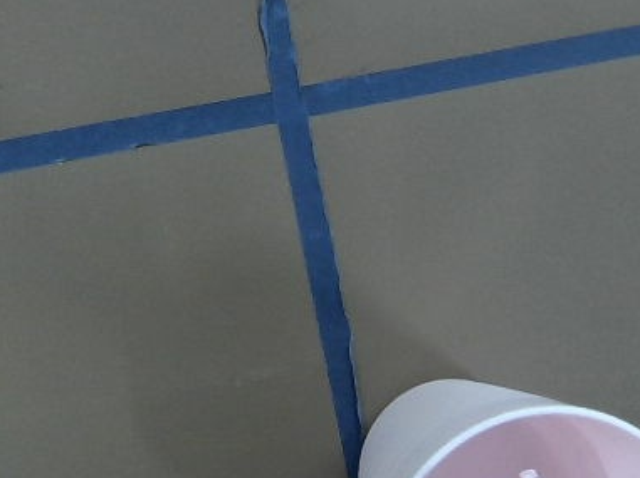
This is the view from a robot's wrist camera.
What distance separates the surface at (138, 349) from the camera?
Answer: It's about 236 mm away.
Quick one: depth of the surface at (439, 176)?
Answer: Looks like 245 mm.
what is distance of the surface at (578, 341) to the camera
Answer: Maybe 250 mm.
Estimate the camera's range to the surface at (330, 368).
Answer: Around 242 mm.
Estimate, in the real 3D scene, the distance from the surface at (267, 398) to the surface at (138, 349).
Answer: Estimated: 42 mm.
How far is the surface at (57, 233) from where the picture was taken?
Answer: 233 mm.
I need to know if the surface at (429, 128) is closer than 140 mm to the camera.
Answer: No
